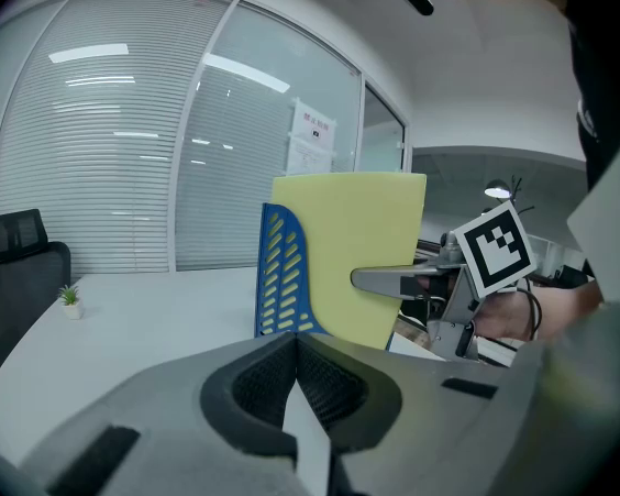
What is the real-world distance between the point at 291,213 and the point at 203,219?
0.613 m

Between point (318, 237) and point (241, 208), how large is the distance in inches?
25.71

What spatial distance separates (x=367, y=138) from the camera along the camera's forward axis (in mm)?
1353

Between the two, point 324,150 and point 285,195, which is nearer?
point 285,195

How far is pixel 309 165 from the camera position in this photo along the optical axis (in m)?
0.933

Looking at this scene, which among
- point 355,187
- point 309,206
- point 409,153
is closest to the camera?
point 355,187

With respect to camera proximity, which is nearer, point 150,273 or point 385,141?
point 150,273

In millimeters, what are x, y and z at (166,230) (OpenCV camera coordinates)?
(-614, -80, 566)

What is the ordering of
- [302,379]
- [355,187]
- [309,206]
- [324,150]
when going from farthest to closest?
[324,150] → [309,206] → [355,187] → [302,379]

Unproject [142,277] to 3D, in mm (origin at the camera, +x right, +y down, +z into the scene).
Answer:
(-681, 120, 481)

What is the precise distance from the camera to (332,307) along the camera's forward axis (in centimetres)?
24.1

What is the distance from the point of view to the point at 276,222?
28.2 centimetres

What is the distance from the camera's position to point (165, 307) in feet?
1.247

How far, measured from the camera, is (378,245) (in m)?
0.200

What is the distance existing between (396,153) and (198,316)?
2.307m

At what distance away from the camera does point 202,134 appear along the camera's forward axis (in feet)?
1.862

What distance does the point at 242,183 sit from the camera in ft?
2.429

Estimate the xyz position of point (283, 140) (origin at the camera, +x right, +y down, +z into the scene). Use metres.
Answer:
(-0.138, -0.591, 0.810)

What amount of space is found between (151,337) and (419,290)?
0.525m

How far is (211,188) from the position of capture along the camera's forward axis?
657 mm

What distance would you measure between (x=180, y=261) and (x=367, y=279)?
2.607 feet

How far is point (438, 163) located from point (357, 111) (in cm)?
339.6

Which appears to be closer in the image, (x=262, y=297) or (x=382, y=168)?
(x=262, y=297)
